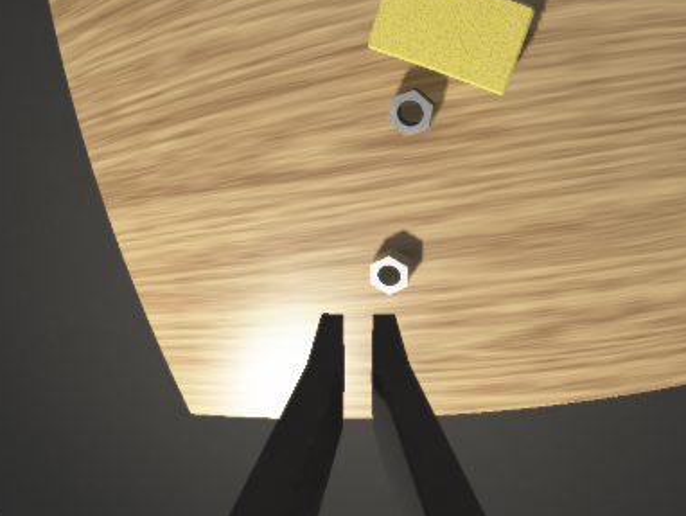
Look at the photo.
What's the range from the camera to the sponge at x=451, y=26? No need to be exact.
Approximately 32 cm.
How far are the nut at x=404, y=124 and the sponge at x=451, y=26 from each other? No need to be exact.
Approximately 9 cm.
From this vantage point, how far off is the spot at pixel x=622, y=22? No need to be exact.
Approximately 32 cm.
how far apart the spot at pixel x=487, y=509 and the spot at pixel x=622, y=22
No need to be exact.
Approximately 191 cm.
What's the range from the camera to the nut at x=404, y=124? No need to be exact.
Approximately 38 cm.
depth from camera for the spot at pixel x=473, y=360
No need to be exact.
Approximately 48 cm.
